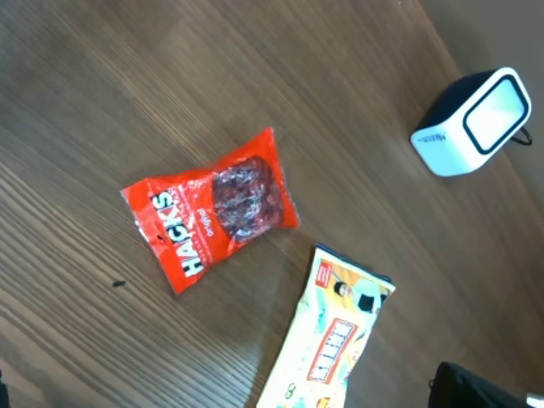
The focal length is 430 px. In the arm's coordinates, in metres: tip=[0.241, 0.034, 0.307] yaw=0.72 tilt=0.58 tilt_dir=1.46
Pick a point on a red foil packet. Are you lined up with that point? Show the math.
Red foil packet: pixel (205, 209)
Going straight down, the gripper lands at: (62, 247)
Gap right in the image ~ 0.127 m
Gap up in the image ~ 0.035 m
Image right, in the arm's axes = (cos(yaw), sin(yaw)) = (cos(0.72), sin(0.72)) = (0.752, 0.659)
Image up, in the arm's axes = (-sin(yaw), cos(yaw)) = (-0.659, 0.752)
Move = gap right * image right + gap up * image up = 0.127 * (0.752, 0.659) + 0.035 * (-0.659, 0.752) = (0.072, 0.110) m
Target = tip + move = (0.241, 0.034) + (0.072, 0.110) = (0.313, 0.144) m
Length of the move = sqrt(0.072**2 + 0.110**2) = 0.131 m
Lined up (within 0.02 m)? 0.131 >= 0.02, so no
